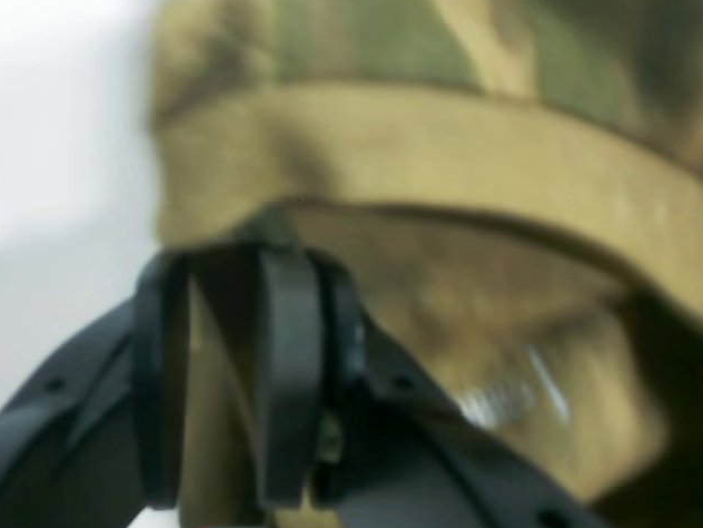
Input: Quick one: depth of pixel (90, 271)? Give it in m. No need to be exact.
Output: 0.15m
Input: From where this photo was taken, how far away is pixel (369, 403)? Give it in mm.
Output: 83mm
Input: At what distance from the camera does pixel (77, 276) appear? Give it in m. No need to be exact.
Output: 0.15m
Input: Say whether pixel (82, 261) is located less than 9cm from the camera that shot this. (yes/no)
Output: No
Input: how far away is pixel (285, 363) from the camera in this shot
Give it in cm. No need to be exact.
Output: 9cm
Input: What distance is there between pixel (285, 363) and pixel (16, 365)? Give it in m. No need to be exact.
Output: 0.10m
